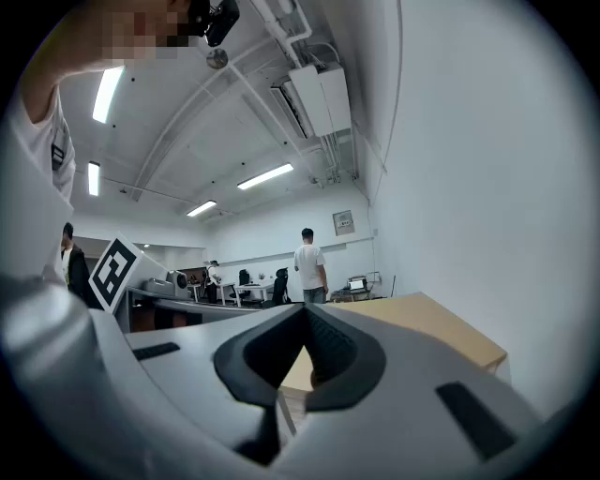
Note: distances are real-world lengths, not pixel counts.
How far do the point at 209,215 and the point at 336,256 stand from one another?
4.413 m

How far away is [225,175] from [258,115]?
173.4 centimetres

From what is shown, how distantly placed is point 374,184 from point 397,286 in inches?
65.41

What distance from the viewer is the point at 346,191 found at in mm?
3263

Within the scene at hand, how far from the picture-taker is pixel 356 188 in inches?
125.17

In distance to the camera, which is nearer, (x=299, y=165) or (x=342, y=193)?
(x=299, y=165)

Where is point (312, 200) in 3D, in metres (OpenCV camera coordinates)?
(0.256, -0.985, 3.553)

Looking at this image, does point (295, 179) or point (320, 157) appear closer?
point (320, 157)

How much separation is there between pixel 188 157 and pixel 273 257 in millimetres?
3152

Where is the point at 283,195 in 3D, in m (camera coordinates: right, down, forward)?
(-0.527, -1.192, 3.803)

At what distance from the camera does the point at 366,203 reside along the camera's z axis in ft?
10.133

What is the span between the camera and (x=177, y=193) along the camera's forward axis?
122.21 inches

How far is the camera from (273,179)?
3.221m

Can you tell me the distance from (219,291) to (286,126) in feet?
17.000

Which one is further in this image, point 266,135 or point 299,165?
point 299,165

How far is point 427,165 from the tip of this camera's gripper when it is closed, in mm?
1052

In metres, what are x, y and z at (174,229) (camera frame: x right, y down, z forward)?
(-4.296, -0.314, 3.815)

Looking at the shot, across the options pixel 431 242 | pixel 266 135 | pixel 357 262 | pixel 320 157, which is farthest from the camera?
pixel 357 262

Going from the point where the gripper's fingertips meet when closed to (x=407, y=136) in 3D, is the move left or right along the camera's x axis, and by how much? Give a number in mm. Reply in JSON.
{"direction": "right", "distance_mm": 734}

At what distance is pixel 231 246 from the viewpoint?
448.3cm

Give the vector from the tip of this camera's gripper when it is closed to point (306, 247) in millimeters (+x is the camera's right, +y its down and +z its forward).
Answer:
(57, 86, 1972)

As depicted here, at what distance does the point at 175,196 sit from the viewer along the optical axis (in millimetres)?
3201

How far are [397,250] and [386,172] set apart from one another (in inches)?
38.68

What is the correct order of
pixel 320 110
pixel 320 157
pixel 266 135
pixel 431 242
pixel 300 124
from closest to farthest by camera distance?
pixel 431 242 → pixel 320 110 → pixel 300 124 → pixel 266 135 → pixel 320 157

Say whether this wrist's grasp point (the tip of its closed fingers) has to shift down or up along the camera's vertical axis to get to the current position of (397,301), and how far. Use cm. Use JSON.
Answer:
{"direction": "down", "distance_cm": 47.5}

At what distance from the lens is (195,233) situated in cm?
446.6

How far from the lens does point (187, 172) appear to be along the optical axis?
8.314 feet
